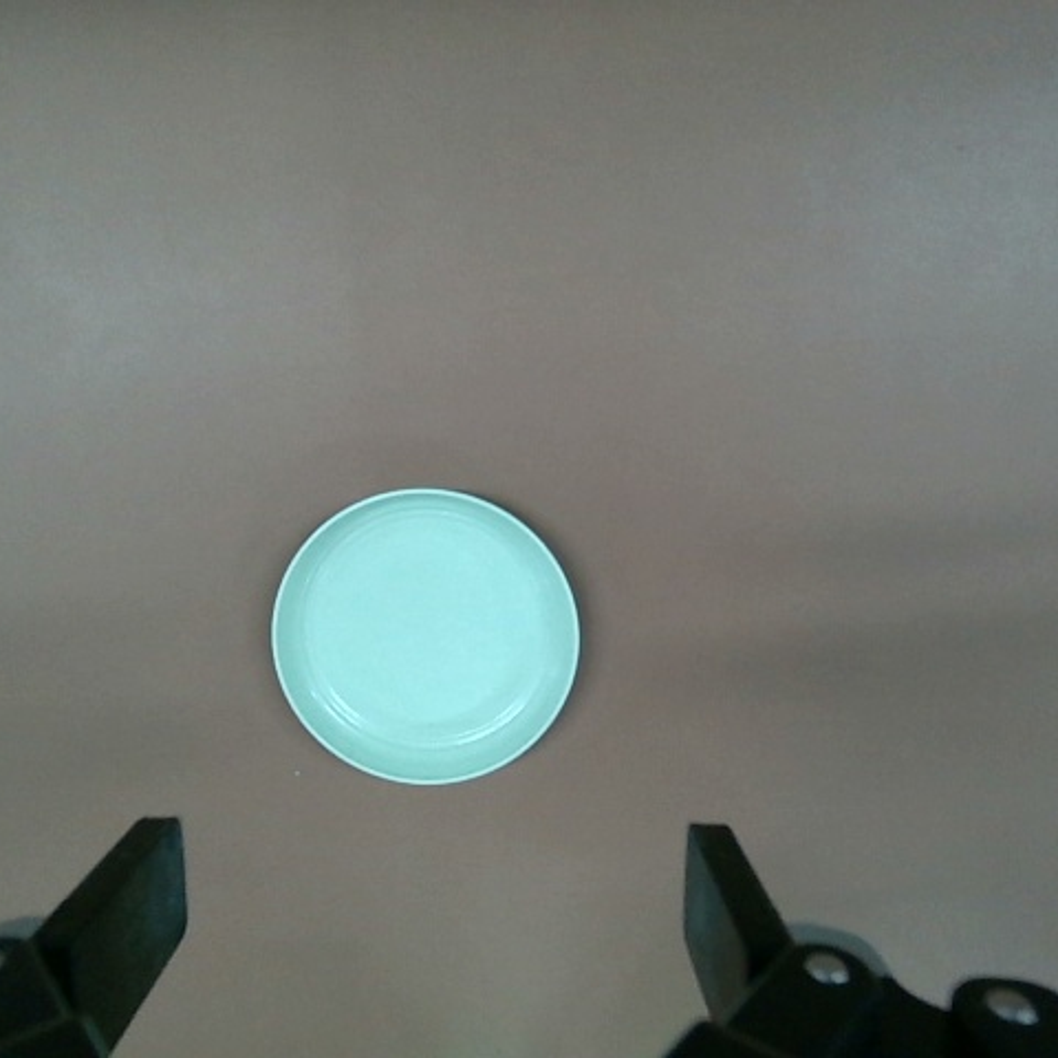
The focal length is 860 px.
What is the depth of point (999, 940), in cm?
60.5
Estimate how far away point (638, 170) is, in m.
0.519
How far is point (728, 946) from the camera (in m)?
0.120
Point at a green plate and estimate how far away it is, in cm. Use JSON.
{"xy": [422, 611], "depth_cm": 56.9}
